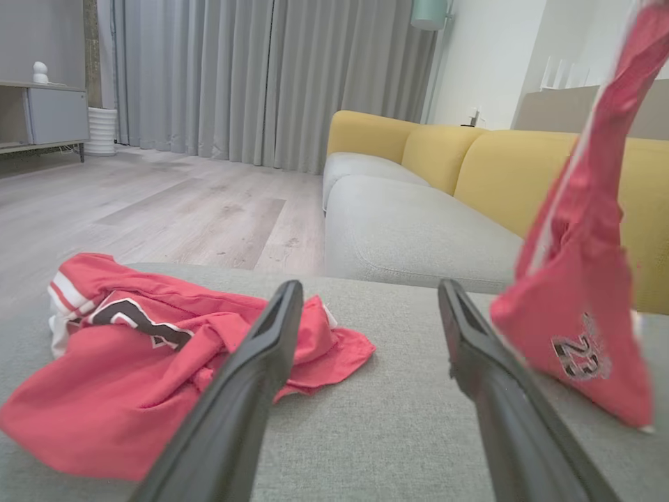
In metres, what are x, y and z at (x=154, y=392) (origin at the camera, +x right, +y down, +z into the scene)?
(-0.104, 0.082, 0.202)

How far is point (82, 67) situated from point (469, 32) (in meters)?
3.008

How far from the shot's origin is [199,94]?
3.454 m

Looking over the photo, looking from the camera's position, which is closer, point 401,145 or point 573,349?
point 573,349

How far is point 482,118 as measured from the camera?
2.116 meters

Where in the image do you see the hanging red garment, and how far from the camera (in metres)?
[582,300], 0.248 metres

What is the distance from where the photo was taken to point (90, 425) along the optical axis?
0.179 m

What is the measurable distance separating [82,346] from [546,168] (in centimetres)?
116.5

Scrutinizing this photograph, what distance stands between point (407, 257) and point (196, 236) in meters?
1.186

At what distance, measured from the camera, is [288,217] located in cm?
203.3

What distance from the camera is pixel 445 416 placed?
244mm

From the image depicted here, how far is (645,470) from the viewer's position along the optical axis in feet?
0.682

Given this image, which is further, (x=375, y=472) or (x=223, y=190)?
(x=223, y=190)

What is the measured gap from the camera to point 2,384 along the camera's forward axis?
0.252 m

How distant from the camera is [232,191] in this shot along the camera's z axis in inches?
95.49

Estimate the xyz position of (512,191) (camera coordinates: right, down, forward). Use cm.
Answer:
(63.2, -21.3, 115.5)

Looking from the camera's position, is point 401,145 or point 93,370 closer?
point 93,370

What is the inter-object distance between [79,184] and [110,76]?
182.9 centimetres
